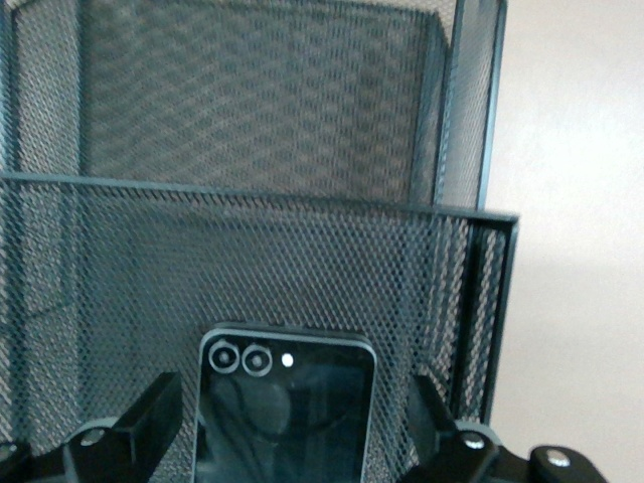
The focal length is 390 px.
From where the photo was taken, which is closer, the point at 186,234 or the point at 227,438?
the point at 227,438

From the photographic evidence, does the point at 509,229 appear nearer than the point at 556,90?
Yes

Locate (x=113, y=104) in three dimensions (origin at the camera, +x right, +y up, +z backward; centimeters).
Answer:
(-14.7, 9.7, -26.9)

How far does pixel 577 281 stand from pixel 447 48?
0.200 meters

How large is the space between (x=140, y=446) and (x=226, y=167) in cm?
19.9

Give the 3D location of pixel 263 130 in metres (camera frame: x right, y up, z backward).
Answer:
(-0.043, 0.080, -0.275)

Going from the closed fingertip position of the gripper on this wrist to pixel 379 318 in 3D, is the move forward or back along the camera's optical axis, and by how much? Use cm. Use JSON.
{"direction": "forward", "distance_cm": 12.3}

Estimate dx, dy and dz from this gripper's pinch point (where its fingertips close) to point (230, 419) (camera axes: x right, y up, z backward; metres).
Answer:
(-0.032, -0.020, -0.012)

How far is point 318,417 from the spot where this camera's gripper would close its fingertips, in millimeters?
25

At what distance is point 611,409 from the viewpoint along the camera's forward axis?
31.4cm

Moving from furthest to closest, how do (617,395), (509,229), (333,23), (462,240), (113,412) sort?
(617,395)
(113,412)
(333,23)
(462,240)
(509,229)

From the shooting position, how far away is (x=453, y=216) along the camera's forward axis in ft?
0.541

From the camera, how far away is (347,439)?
0.178 metres

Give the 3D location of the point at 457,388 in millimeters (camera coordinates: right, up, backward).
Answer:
(58, -64, -171)

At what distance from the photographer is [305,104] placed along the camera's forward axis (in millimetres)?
273

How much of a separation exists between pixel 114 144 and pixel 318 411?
0.748 feet

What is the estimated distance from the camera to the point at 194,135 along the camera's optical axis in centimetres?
27.4

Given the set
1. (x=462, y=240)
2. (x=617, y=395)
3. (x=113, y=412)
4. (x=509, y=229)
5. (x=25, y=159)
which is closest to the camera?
(x=509, y=229)

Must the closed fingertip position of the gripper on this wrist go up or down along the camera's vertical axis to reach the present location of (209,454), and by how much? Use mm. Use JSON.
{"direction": "down", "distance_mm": 36}

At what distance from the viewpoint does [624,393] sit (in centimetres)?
31.2

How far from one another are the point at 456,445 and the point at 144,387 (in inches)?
10.05

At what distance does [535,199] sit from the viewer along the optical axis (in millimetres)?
289

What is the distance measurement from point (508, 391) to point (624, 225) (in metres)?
0.156

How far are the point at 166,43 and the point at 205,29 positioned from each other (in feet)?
0.094

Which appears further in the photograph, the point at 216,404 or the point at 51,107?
the point at 51,107

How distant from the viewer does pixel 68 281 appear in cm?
27.0

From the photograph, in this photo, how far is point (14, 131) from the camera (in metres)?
0.215
